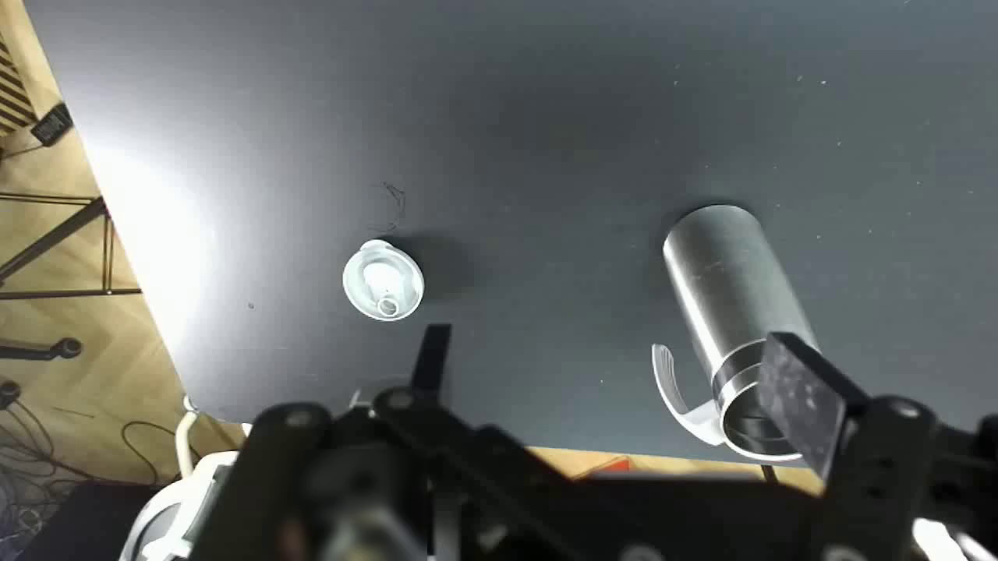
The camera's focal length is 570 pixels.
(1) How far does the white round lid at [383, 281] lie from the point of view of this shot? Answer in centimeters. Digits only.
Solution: 62.4
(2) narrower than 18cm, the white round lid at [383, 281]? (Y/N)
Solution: Y
